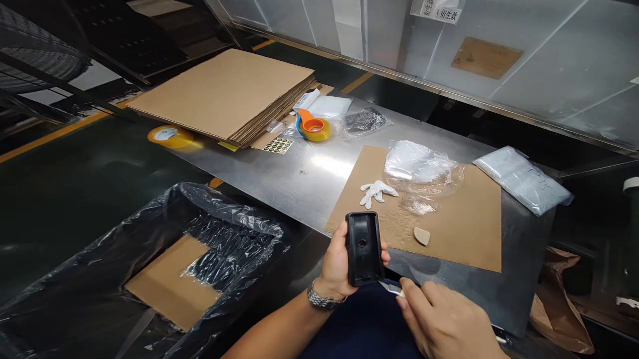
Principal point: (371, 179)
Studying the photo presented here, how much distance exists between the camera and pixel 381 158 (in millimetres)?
602

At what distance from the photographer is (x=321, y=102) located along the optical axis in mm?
685

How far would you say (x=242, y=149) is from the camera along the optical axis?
1.992ft

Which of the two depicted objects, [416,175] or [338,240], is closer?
[338,240]

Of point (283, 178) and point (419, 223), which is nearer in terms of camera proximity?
point (419, 223)

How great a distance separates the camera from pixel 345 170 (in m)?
0.581

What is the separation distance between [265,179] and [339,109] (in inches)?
18.59

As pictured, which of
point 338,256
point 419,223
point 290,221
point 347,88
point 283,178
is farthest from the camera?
point 347,88

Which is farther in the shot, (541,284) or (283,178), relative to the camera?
(541,284)

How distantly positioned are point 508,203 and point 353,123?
0.692 meters

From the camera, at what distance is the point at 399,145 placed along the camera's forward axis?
612 mm

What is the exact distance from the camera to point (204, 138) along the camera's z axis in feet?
2.036

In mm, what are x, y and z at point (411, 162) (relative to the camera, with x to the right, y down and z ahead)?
(146, -81, 575)

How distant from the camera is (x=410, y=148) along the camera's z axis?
23.89 inches

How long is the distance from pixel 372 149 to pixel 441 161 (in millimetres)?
263

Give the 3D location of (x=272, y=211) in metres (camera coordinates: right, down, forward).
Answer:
(-0.462, 0.198, 0.738)

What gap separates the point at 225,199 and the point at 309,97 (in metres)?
0.635

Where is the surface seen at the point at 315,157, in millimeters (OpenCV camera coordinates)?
(-209, -108, 599)

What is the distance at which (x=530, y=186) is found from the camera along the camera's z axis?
1.800ft

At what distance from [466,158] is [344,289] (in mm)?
654

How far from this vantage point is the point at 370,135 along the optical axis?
646 millimetres

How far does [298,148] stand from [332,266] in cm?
56.5

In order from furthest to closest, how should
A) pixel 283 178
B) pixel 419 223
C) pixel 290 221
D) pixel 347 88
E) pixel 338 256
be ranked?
pixel 347 88
pixel 290 221
pixel 283 178
pixel 419 223
pixel 338 256
